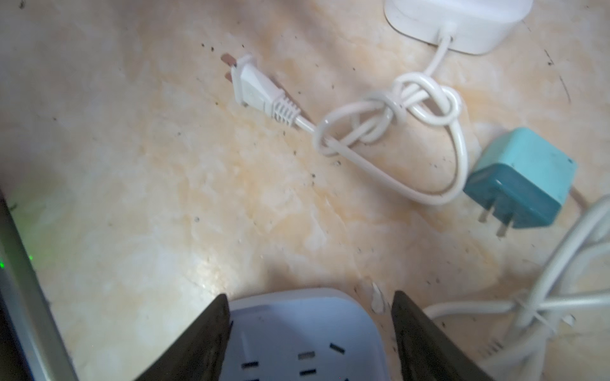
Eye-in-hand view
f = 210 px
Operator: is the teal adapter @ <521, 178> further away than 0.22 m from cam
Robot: no
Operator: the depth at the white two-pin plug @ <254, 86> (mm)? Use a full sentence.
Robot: Seen from the camera, the white two-pin plug @ <254, 86> lies at a depth of 129 mm.
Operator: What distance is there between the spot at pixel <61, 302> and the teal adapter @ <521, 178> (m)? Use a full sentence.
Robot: The distance from the spot at pixel <61, 302> to the teal adapter @ <521, 178> is 0.273 m.
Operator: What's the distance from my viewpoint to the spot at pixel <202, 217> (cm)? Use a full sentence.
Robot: In camera coordinates, the spot at pixel <202, 217> has a depth of 13.6 cm.
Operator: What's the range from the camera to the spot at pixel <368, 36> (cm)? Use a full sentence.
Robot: The spot at pixel <368, 36> appears at a camera distance of 17.2 cm.
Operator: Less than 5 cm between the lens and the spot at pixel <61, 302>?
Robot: no
